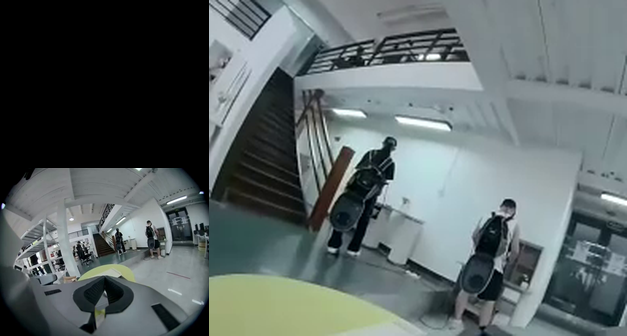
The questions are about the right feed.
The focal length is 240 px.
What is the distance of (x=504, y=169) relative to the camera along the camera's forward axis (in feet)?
11.603

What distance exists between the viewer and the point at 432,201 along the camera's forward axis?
3.950m

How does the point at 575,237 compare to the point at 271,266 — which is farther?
the point at 575,237

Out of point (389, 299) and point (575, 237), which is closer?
point (389, 299)

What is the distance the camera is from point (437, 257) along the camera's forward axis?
349.1 cm

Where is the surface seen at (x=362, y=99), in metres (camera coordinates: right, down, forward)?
(-1.161, -1.410, 5.068)

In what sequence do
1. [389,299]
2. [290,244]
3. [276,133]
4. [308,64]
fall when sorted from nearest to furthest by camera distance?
[389,299], [290,244], [276,133], [308,64]

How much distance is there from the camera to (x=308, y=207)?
11.877ft

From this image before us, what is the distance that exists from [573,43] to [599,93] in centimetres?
60.6

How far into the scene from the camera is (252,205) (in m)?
2.808

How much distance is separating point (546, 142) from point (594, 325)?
4276 mm

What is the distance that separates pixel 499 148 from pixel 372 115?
9.891 feet

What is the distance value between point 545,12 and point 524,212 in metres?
2.474

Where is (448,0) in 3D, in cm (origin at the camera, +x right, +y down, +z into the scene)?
(18.5, -137.9, 182.2)

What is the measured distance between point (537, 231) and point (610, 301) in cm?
334.9

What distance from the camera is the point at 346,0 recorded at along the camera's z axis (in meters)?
6.719

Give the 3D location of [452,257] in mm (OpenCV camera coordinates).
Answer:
(487, 1315, 3363)

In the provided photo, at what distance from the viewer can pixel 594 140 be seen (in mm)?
2670

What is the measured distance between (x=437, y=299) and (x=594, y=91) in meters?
2.958

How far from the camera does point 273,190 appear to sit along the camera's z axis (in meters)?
3.204

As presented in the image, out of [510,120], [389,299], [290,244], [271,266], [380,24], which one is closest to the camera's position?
[271,266]

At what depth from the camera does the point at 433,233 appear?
3.686 metres

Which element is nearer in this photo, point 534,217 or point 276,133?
point 534,217
